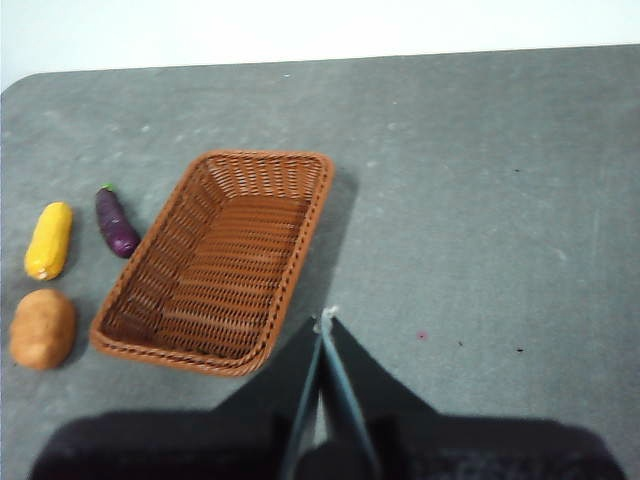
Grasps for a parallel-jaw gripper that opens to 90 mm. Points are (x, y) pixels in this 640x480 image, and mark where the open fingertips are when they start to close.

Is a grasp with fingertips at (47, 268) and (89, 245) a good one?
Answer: No

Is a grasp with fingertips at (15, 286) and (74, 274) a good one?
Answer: No

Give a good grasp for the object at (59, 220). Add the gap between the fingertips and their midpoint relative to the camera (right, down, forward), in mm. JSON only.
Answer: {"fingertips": [[23, 269], [79, 257]], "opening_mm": 77, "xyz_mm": [-353, 31, 578]}

